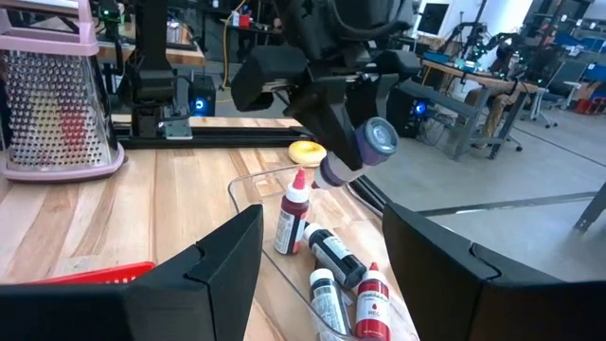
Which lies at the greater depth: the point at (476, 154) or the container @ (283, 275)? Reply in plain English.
Of the two, the point at (476, 154) and the container @ (283, 275), the farther is the point at (476, 154).
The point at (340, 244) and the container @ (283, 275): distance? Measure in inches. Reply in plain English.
The distance of the point at (340, 244) from the container @ (283, 275) is about 3.2in.
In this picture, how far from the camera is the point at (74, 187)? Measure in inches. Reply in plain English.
The depth of the point at (74, 187) is 18.4in.
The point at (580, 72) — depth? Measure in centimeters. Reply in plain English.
Seen from the camera, the point at (580, 72) lies at a depth of 453.5cm.
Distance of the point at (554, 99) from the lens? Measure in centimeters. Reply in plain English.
In camera coordinates, the point at (554, 99) has a depth of 518.8cm.
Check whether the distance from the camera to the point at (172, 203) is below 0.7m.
Yes
